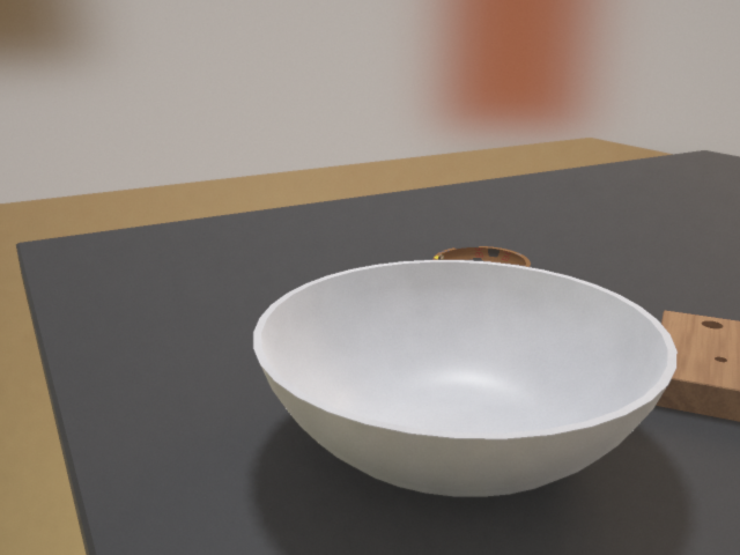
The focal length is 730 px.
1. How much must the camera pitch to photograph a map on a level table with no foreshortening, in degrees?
70
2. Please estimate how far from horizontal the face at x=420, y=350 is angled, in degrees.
44
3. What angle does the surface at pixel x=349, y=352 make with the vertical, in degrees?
43
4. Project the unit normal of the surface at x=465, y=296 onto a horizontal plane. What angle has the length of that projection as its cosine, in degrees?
28
